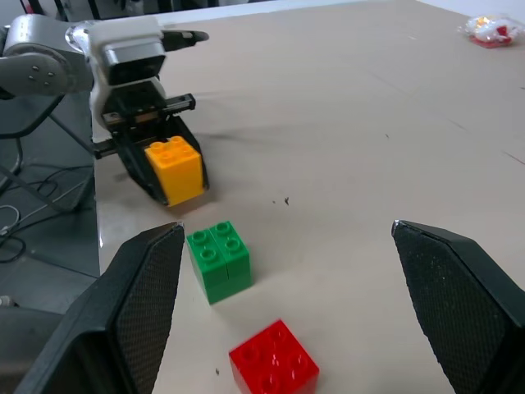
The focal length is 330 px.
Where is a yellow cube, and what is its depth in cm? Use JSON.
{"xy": [174, 159], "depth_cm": 23.2}
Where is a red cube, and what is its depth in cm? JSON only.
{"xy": [271, 364], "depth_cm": 14.5}
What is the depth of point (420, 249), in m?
0.087
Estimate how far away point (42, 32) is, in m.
0.267
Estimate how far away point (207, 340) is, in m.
0.189
